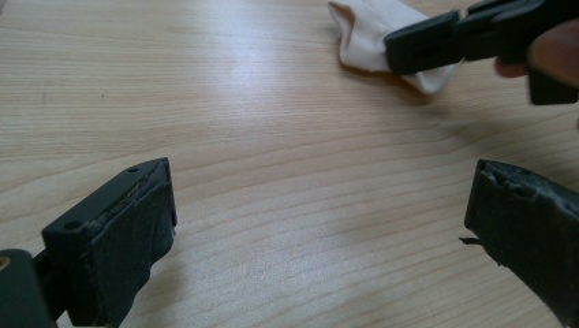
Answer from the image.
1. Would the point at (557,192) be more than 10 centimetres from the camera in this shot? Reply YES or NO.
NO
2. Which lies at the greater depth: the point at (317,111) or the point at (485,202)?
the point at (317,111)
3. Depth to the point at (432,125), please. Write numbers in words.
eighteen centimetres
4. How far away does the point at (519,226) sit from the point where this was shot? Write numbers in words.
seven centimetres
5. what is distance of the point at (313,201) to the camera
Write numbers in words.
thirteen centimetres
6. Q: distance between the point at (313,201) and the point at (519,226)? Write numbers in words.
seven centimetres
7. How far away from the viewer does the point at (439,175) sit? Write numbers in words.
fifteen centimetres
